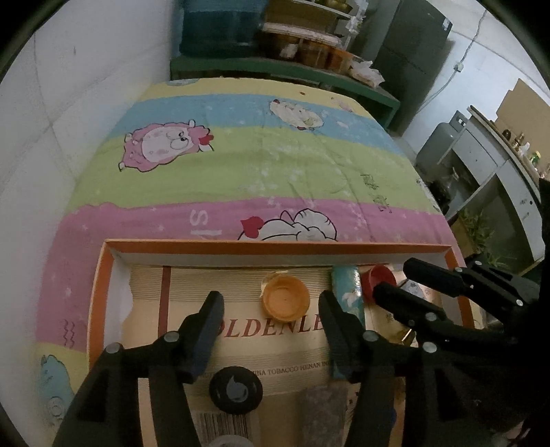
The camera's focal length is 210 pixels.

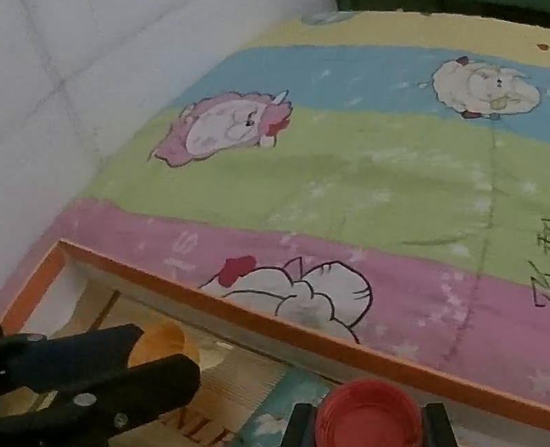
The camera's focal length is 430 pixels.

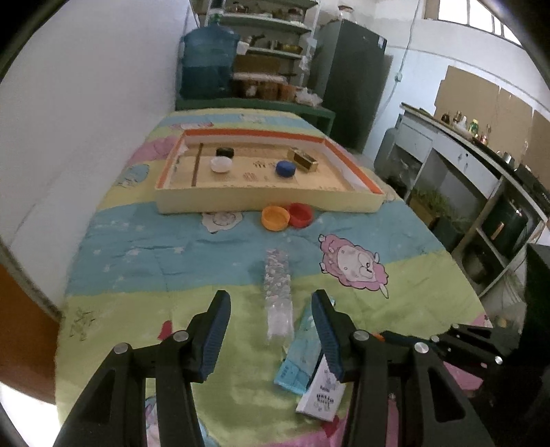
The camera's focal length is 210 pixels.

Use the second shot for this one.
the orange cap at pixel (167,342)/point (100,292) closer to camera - the orange cap at pixel (167,342)
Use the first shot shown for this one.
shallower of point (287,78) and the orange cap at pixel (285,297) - the orange cap at pixel (285,297)
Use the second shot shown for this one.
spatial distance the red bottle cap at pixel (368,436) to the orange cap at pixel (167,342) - 9 centimetres
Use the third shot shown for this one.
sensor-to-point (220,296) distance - 11 centimetres
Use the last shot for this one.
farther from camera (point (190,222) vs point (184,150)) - point (184,150)
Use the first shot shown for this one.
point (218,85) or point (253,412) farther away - point (218,85)
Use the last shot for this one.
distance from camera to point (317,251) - 21 centimetres
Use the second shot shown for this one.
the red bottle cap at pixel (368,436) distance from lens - 10 centimetres
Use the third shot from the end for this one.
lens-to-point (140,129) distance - 21 centimetres
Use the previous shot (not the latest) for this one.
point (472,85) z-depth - 30 centimetres
